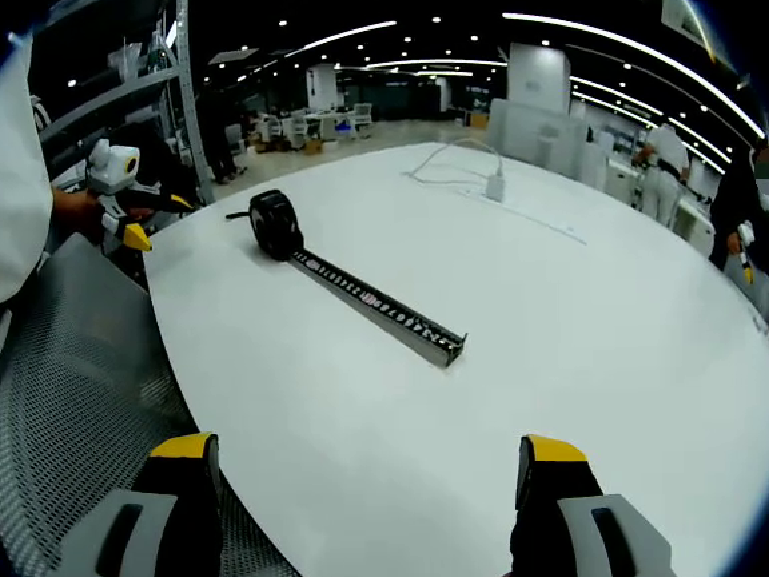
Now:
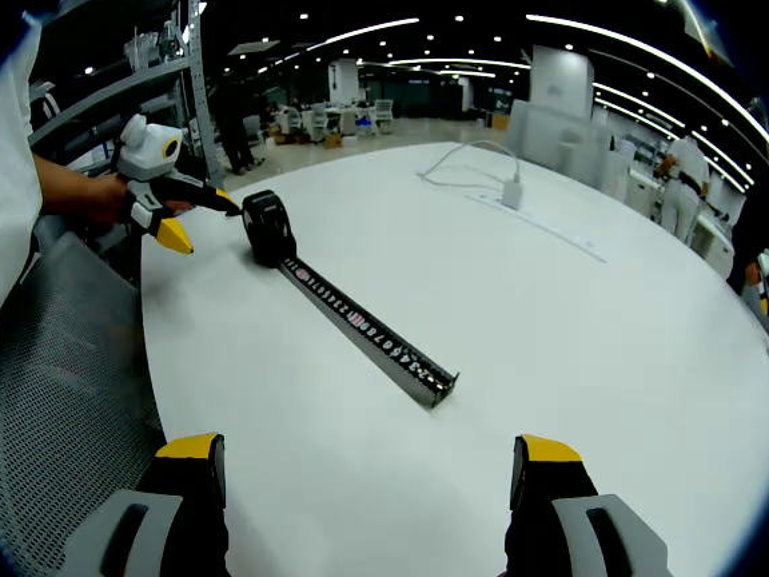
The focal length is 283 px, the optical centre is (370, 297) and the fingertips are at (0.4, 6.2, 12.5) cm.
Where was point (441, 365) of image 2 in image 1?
[450, 330]
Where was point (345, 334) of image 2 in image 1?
[359, 312]
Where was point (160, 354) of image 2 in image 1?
[180, 343]
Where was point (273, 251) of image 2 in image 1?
[281, 246]
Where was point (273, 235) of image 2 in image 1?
[281, 231]
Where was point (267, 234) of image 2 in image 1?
[275, 230]
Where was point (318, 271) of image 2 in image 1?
[328, 260]
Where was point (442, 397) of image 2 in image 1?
[454, 356]
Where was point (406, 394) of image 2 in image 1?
[421, 357]
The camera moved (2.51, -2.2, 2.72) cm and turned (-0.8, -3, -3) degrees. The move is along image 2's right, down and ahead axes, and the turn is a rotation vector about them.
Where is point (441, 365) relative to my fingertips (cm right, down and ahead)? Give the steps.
Same point in image 1: (450, 330)
Lens distortion: small
With the camera's turn undone = (450, 330) rotated by (0.8, 3, 3) degrees = (464, 331)
Disparity in y = 331 - 365 = -34 px
Pixels from centre = 331 - 297 = 34 px
Depth = (focal length * move down - pixels from centre * move ahead) / disparity = (283 * (-2.2) - 34 * 2.72) / (-34) = (-622.6 - 92.48) / (-34) = -715.08 / (-34) = 21.0 cm
Right of the camera ~ 5.5 cm
Down from the camera ~ 5.3 cm
From the fingertips = (right, down, depth) - fingertips = (5.5, 5.3, 21.0) - (0.4, 6.2, 12.5) = (5.1, -0.9, 8.5) cm
Between the fingers? no
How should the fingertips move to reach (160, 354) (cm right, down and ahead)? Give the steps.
Same point in image 1: (180, 343)
Lens distortion: too large to triangulate
Depth ~ 22.3 cm
Right of the camera ~ -21.0 cm
Down from the camera ~ 5.7 cm
From the fingertips = (right, down, depth) - fingertips = (-21.0, 5.7, 22.3) - (0.4, 6.2, 12.5) = (-21.4, -0.5, 9.8) cm
Between the fingers? no
